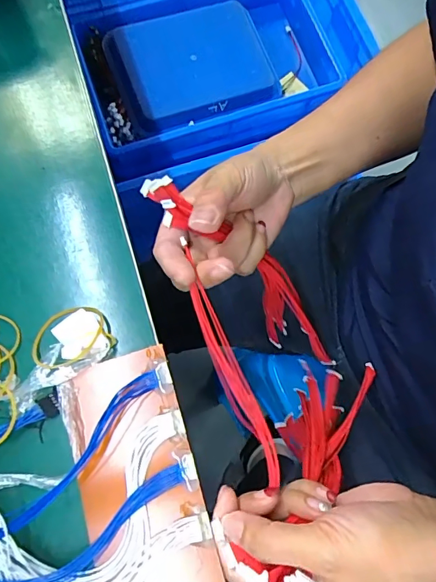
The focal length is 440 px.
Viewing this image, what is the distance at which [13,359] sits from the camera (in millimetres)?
307

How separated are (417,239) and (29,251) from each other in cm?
27.1

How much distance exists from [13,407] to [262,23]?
83.3 cm

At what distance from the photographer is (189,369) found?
3.131ft

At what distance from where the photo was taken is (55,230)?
33.6cm

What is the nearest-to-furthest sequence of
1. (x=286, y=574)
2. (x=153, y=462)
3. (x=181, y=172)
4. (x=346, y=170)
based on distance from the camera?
(x=286, y=574), (x=153, y=462), (x=346, y=170), (x=181, y=172)

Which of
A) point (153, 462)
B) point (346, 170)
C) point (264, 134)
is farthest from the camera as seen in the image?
point (264, 134)

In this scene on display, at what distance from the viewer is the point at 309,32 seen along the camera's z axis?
2.836 feet

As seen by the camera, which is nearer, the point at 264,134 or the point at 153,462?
the point at 153,462

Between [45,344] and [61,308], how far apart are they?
0.095 feet

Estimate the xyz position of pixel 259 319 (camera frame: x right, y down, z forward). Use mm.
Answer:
(55, 38, 582)

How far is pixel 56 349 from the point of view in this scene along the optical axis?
0.299 metres

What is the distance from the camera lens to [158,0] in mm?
787

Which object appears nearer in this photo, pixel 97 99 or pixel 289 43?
pixel 97 99

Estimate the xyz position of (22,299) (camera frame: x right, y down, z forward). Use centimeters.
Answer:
(-14.3, 0.6, 32.2)

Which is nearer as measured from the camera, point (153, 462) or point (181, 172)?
point (153, 462)

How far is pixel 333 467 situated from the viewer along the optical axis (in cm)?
33.4

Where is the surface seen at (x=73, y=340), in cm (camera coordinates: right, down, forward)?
(-9.9, 3.4, 30.3)

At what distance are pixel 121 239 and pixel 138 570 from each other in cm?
22.0

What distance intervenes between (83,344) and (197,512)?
5.12 inches

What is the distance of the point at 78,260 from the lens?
330 mm

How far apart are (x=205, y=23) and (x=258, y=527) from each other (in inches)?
32.35

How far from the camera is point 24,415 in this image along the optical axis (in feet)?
0.947
